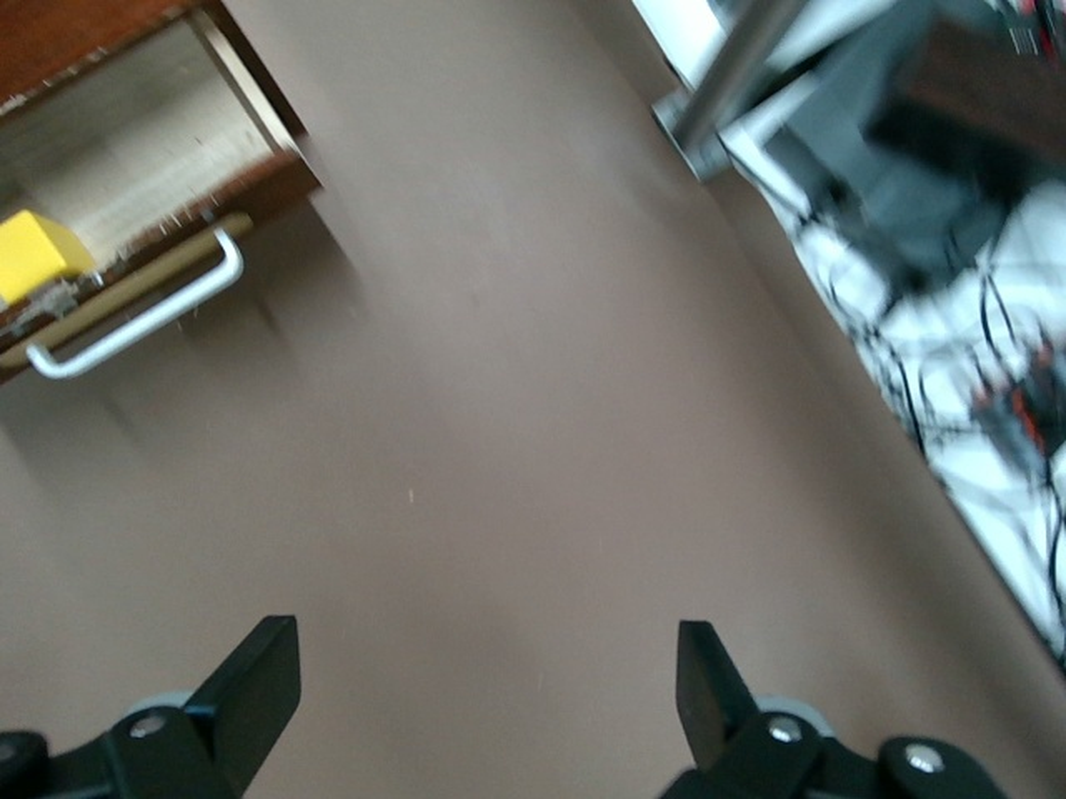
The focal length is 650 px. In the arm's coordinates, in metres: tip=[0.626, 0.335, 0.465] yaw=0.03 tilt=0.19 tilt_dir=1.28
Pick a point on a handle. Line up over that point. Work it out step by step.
Handle: at (224, 275)
Where the gripper would land: (493, 496)
Gap right in the picture ~ -0.197 m
Gap up in the picture ~ 0.176 m
Picture right, in the arm's axes = (cos(yaw), sin(yaw)) = (cos(0.03), sin(0.03)) = (1.000, 0.030)
Picture up, in the arm's axes = (-sin(yaw), cos(yaw)) = (-0.030, 1.000)
Move = gap right * picture right + gap up * picture up = -0.197 * (1.000, 0.030) + 0.176 * (-0.030, 1.000) = (-0.202, 0.170) m
Goal = tip + move = (0.626, 0.335) + (-0.202, 0.170) = (0.424, 0.505) m
Distance to move = sqrt((-0.202)**2 + 0.170**2) = 0.264 m
Lined up to begin with (within 0.02 m)? 0.264 >= 0.02, so no
